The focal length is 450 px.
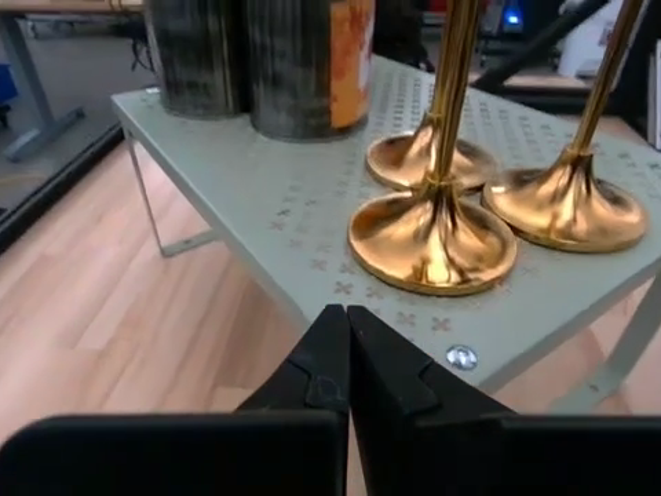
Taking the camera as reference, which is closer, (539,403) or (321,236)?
(321,236)

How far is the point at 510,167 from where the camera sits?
0.243 meters

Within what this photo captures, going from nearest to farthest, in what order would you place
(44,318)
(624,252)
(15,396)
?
(624,252) < (15,396) < (44,318)

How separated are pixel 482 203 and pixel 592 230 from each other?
4.5 cm

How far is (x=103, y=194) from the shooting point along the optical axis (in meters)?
0.502

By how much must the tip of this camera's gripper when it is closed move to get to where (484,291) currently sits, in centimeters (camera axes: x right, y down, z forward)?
(5.1, -0.5, 5.4)

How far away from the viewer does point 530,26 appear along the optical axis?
3.774 meters

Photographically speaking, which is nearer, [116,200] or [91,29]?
[116,200]

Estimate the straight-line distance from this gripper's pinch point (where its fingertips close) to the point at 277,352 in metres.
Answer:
0.233

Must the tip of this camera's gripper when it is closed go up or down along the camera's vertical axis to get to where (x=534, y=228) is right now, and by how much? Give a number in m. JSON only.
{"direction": "up", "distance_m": 0.028}

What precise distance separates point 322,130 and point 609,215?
0.150 meters

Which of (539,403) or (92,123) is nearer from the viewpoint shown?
(539,403)

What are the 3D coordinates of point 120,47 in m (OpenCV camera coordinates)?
(-2.009, -1.914, 4.142)

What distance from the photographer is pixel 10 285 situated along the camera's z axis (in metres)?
0.377

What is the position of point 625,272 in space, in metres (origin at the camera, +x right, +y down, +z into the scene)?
(0.112, 0.009, 0.174)

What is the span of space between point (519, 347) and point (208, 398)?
22.3cm

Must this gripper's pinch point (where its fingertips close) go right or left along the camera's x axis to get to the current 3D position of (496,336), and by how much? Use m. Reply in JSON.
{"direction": "right", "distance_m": 0.049}

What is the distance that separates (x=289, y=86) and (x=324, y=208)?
0.083m

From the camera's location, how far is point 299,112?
0.253 metres

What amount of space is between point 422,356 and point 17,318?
386 mm

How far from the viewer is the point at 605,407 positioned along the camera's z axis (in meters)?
0.304

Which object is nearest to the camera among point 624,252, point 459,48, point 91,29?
point 459,48

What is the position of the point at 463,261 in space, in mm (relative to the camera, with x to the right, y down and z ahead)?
(48, 5, 165)

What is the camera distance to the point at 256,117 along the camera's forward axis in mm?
271

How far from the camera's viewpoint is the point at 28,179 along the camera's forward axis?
7.192 feet

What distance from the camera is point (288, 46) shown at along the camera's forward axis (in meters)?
0.232

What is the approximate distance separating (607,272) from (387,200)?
0.290ft
